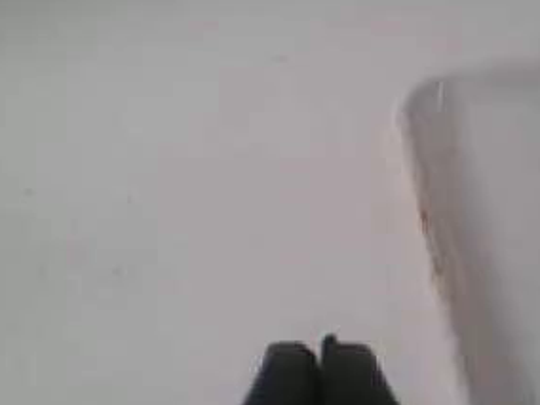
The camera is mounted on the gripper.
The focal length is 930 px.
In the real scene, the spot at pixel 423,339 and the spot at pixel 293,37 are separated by 19 centimetres, point to point.
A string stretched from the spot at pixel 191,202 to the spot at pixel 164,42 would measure 12 centimetres.
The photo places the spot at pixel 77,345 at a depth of 31 centimetres.
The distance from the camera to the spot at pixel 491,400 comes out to 28 centimetres.
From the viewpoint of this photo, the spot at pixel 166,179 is 37 centimetres away.
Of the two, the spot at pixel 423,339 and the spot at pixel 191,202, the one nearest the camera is the spot at pixel 423,339.
